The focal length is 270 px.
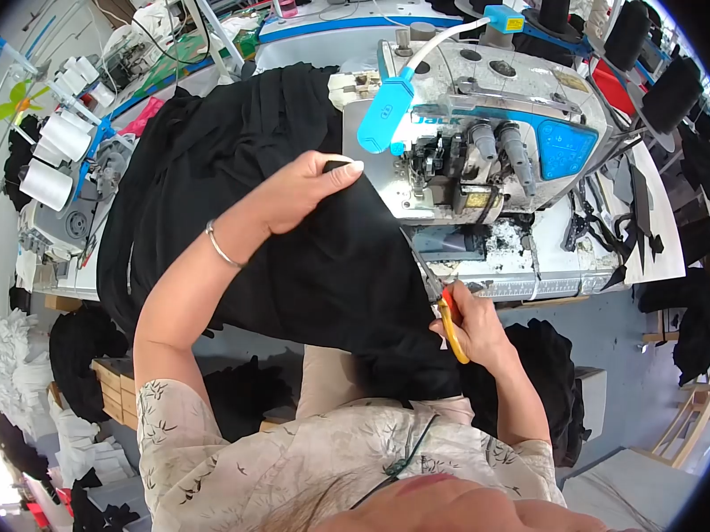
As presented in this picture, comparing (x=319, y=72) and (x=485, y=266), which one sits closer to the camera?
(x=485, y=266)

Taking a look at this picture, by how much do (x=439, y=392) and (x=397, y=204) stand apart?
1.188 feet

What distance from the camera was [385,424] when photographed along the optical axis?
271mm

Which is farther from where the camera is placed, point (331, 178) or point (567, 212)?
point (567, 212)

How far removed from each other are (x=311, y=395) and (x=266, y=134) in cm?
52.8

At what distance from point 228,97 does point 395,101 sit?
1.676 ft

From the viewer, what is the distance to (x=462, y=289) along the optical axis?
31.2cm

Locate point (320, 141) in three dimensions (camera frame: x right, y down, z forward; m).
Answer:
(-0.059, -0.219, 0.442)

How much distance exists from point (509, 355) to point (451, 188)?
233 millimetres

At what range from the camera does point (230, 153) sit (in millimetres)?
460

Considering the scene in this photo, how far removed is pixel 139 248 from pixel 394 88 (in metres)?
0.555

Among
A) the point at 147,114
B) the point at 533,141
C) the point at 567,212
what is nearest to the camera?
the point at 533,141

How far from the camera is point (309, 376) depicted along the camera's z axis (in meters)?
0.550

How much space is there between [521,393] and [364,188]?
0.319 meters

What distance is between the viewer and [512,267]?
0.387 m

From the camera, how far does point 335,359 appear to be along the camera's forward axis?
0.535 metres

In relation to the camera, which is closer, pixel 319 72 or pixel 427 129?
pixel 427 129

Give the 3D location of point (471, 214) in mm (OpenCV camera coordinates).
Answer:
(170, -74, 364)

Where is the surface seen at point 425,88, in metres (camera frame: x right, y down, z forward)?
(0.068, -0.165, 0.209)

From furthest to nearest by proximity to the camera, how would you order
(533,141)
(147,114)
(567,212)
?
(147,114) > (567,212) > (533,141)

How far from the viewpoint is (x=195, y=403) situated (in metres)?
0.208

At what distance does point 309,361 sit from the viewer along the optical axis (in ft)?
1.836

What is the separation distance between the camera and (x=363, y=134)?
217 millimetres
